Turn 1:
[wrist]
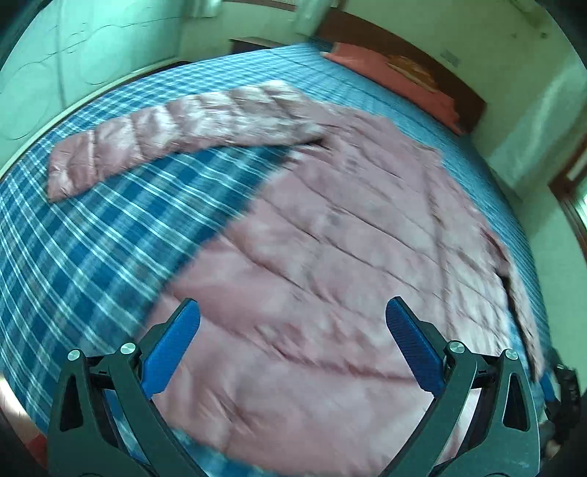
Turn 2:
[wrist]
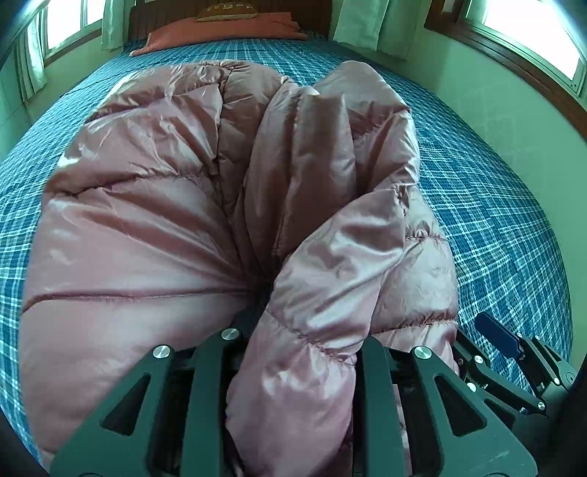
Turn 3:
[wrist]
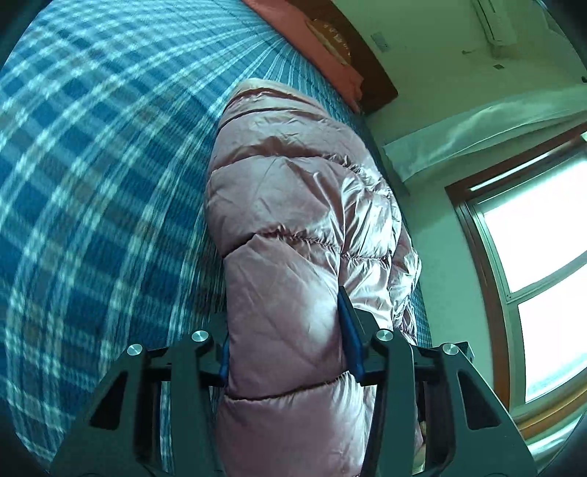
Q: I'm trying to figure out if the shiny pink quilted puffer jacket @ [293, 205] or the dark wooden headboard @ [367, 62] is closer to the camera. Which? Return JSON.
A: {"answer": "shiny pink quilted puffer jacket"}
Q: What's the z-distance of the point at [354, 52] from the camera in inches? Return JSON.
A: {"answer_in": 43.9}
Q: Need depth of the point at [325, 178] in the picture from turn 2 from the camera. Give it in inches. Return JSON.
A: {"answer_in": 4.2}
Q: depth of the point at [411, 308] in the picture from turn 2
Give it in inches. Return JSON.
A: {"answer_in": 3.4}
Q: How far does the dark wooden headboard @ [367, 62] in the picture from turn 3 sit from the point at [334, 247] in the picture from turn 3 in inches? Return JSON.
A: {"answer_in": 67.4}
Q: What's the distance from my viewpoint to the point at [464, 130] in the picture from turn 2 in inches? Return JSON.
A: {"answer_in": 16.1}
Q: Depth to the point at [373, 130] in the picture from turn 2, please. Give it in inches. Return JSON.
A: {"answer_in": 4.2}
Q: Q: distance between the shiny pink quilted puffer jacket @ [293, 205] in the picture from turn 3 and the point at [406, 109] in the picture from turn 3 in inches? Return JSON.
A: {"answer_in": 67.0}
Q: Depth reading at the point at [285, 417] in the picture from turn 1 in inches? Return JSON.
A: {"answer_in": 4.4}
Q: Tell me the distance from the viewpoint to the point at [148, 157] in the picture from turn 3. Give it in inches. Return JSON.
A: {"answer_in": 5.0}
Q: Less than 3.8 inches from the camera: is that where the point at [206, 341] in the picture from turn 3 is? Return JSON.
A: {"answer": true}
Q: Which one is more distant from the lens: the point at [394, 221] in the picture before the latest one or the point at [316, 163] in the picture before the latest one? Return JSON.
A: {"answer": "point at [316, 163] in the picture before the latest one"}
